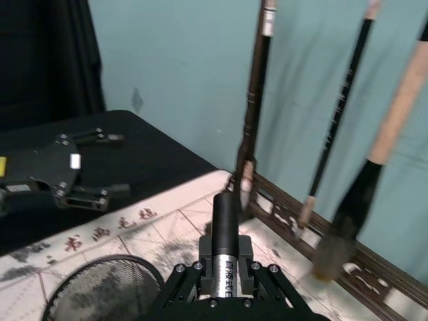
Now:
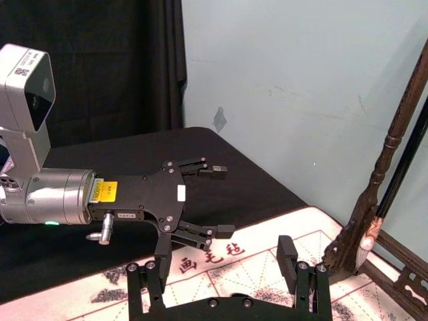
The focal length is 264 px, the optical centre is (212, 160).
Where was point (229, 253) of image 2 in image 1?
[142, 217]
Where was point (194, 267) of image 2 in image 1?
[107, 234]
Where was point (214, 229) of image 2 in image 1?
[109, 189]
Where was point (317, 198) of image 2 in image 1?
[224, 162]
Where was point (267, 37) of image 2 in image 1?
[166, 15]
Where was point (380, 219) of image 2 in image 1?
[250, 163]
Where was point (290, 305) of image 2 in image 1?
[194, 251]
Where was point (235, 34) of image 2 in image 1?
[139, 12]
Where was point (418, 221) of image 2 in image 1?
[294, 166]
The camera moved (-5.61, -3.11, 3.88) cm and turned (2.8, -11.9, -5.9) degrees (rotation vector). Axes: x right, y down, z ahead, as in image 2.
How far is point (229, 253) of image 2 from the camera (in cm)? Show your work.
Match in image 1: (142, 217)
Lens distortion: small
Corrected for the turn = (142, 217) rotated by (-2.8, 11.9, 5.9) degrees = (192, 224)
Disparity in x = 192 − 229 = -37 px
Pixels from centre = 192 − 212 = -20 px
Depth = (focal length × move right − pixels from centre × move ahead) ÷ disparity = (264 × (-5.61) − (-20) × 3.88) ÷ (-37) = (-1481.04 − (-77.6)) ÷ (-37) = -1403.44 ÷ (-37) = 37.9 cm
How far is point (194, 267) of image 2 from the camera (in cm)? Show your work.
Match in image 1: (107, 234)
Lens distortion: small
Corrected for the turn = (107, 234) rotated by (-2.8, 11.9, 5.9) degrees = (158, 235)
Disparity in x = 158 − 194 = -36 px
Pixels from centre = 158 − 212 = -54 px
Depth = (focal length × move right − pixels from centre × move ahead) ÷ disparity = (264 × (-5.61) − (-54) × 3.88) ÷ (-36) = (-1481.04 − (-209.52)) ÷ (-36) = -1271.52 ÷ (-36) = 35.3 cm
